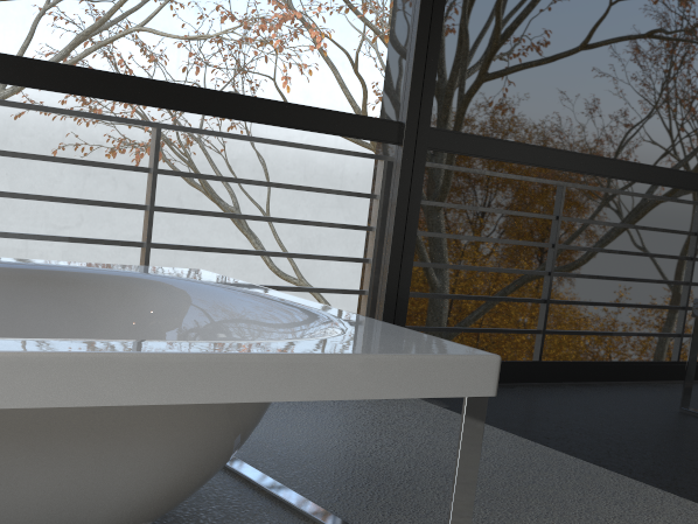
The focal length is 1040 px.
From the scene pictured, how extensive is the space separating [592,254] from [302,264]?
8.97 ft

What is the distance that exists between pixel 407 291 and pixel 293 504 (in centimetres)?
181

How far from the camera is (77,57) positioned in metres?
15.9

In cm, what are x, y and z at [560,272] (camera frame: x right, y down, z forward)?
(72, 4, 351)

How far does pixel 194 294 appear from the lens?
270 cm

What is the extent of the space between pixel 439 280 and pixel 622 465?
1.11 metres

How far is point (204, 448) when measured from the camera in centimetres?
201

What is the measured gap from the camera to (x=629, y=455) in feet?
10.5

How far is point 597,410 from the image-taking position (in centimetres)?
333

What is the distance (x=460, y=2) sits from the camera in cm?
404

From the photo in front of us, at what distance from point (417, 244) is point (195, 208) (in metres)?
1.72

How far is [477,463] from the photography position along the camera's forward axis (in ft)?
6.68

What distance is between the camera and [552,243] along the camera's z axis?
11.6 ft

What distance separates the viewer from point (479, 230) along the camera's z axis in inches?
152

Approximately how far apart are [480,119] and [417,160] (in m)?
0.39

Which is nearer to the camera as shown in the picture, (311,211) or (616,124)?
(616,124)

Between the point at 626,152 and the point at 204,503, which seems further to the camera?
the point at 626,152

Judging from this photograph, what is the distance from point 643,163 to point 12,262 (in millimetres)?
1900

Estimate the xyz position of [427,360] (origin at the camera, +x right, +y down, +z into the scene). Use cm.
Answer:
(15, 18, 193)

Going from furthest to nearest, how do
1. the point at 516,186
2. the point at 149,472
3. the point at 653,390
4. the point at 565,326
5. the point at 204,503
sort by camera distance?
the point at 516,186 → the point at 565,326 → the point at 653,390 → the point at 204,503 → the point at 149,472

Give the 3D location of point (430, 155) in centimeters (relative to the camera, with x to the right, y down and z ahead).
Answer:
(32, -42, 413)

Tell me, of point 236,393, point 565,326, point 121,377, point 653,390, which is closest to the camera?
point 121,377

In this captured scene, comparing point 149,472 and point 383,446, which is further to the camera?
point 383,446
